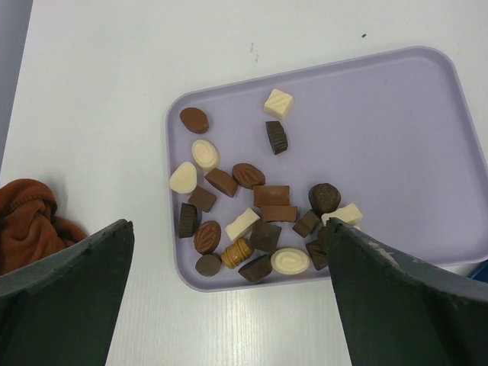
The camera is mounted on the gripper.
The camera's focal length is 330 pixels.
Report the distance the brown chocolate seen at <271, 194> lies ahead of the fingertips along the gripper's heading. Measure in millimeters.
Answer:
Looks like 118 mm.
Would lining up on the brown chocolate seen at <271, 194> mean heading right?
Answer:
yes
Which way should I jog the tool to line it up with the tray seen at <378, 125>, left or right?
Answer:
Going by the photo, right.
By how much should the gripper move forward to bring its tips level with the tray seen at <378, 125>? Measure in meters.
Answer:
0.180 m more.
